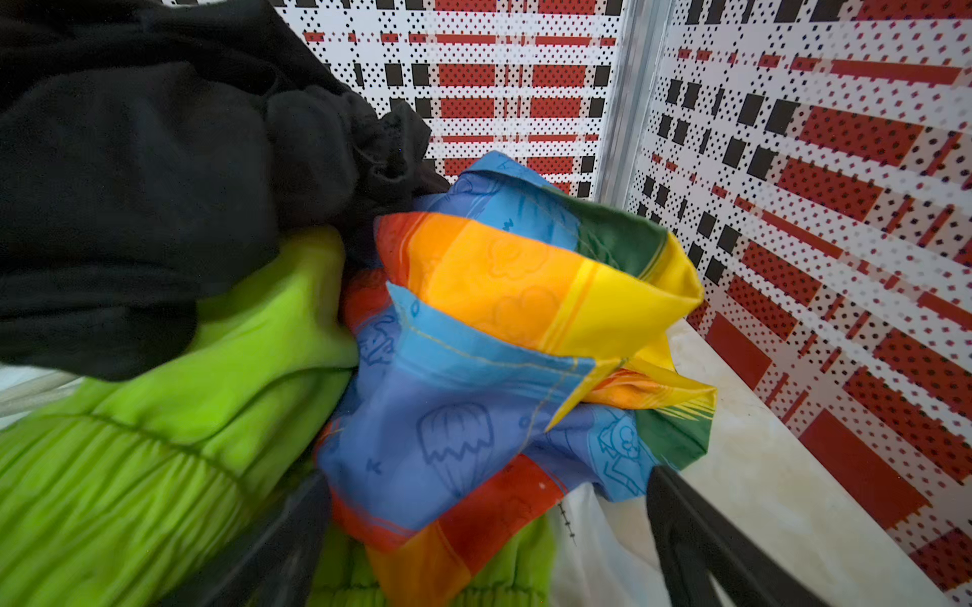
A card covers exactly one half of the image, left or right. Which half must it be if the part of the lime-green garment @ 139,471 is showing? Format: JSON
Answer:
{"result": "right"}
Is there more horizontal room between the lime-green garment @ 139,471 and the left edge of the photo than between it and the right edge? Format: JSON
Answer:
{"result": "no"}
Which half, bottom or top, does the black cloth @ 187,140 occupy after the frame is given a three-quarter turn anticlockwise? Format: JSON
Answer:
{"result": "top"}
